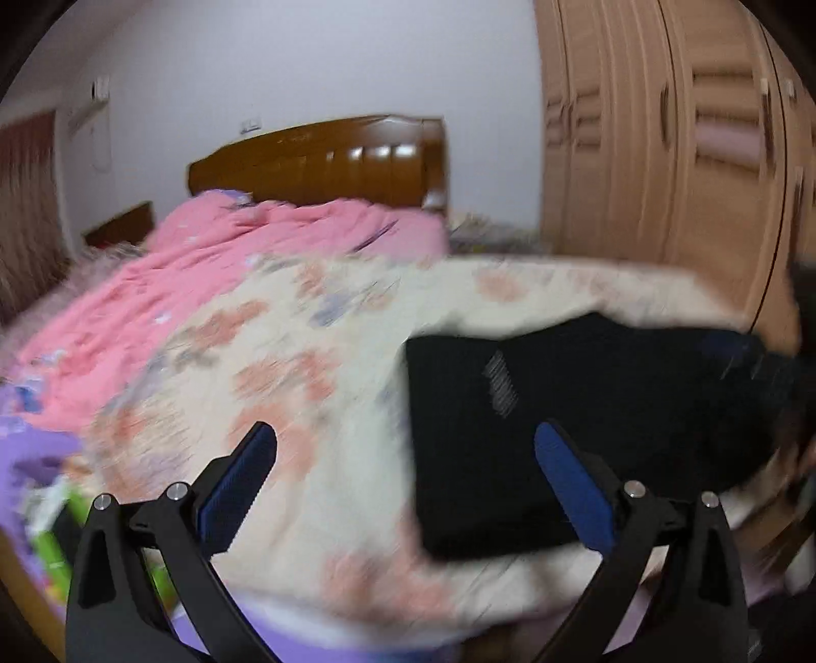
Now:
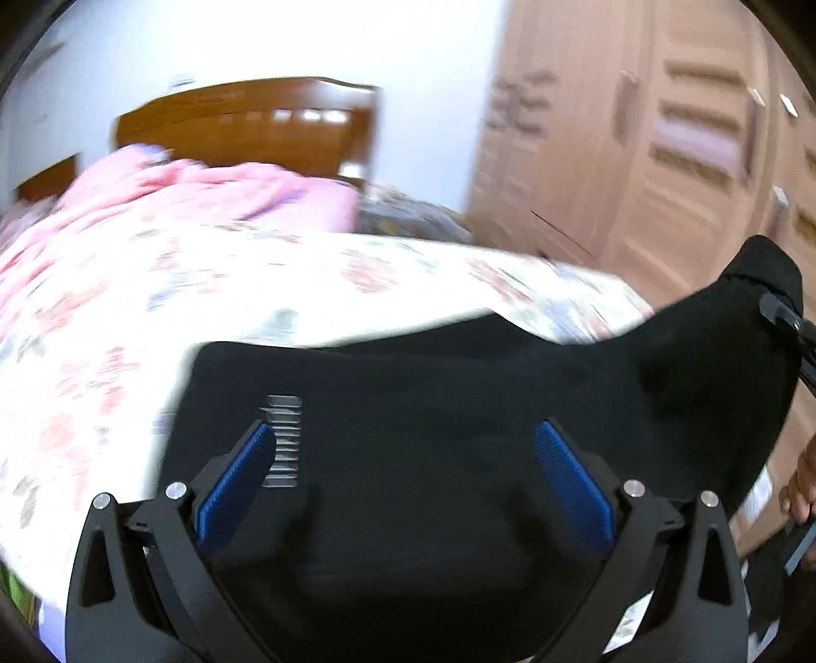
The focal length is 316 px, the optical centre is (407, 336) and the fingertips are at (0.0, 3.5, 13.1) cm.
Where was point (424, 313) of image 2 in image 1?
[549, 311]
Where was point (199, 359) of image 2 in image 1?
[409, 352]
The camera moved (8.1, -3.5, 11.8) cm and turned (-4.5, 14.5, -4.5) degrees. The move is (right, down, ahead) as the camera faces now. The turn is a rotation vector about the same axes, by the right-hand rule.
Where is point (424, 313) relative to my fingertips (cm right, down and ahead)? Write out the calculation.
In image 1: (549, 311)
Lens distortion: too large to triangulate
Depth ≈ 35.9 cm
Right of the camera = (x − centre x) × depth ÷ focal length = (424 − 407) × 35.9 ÷ 316 = 1.9 cm
Down from the camera = (y − centre y) × depth ÷ focal length = (313 − 336) × 35.9 ÷ 316 = -2.6 cm
From the fingertips = (right, down, depth) − fingertips = (1.9, -2.6, 35.9) − (0.0, 3.5, 13.1) = (1.9, -6.1, 22.8) cm
If I closed now, would that point be between the fingertips? no
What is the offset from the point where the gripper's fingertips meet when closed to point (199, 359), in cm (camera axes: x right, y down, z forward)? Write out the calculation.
In image 1: (409, 352)
Lens distortion: too large to triangulate
Depth ≈ 19.8 cm
Right of the camera ≈ -15.5 cm
Down from the camera ≈ 1.7 cm
From the fingertips = (right, down, depth) − fingertips = (-15.5, 1.7, 19.8) − (0.0, 3.5, 13.1) = (-15.5, -1.8, 6.7) cm
If I closed now, would that point be between the fingertips? no
